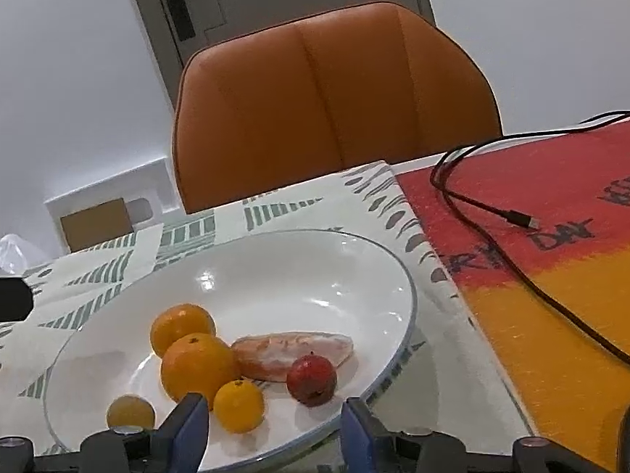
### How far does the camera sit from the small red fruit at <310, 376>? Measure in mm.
I'd say 248 millimetres.

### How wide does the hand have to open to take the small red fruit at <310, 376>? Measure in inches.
0.9 inches

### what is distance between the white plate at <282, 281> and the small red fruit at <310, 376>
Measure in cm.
That's roughly 10.5 centimetres.

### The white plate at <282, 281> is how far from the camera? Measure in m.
Close to 0.342 metres.

